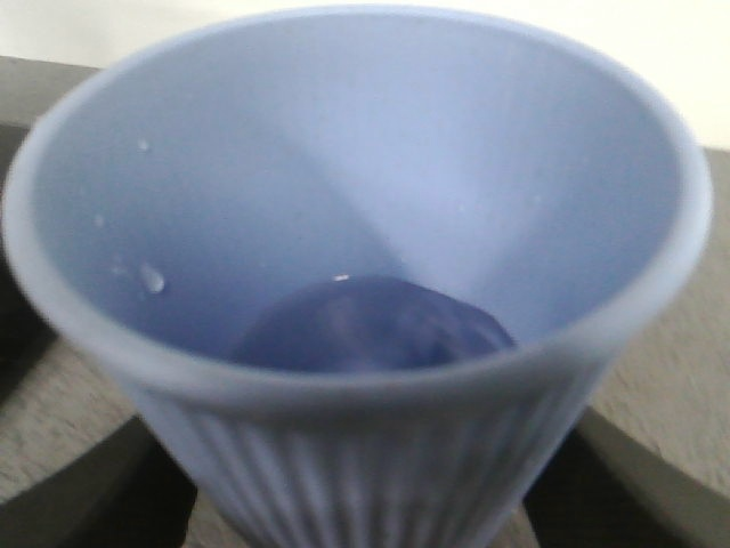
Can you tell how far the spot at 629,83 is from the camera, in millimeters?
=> About 76 mm.
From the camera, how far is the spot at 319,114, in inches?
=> Around 4.2 in.
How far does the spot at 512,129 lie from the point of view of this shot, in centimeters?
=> 9.8 cm or so.
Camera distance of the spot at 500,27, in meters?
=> It's about 0.093 m away.
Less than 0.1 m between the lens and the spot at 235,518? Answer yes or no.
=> Yes.
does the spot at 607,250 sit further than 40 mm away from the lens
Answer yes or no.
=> Yes.
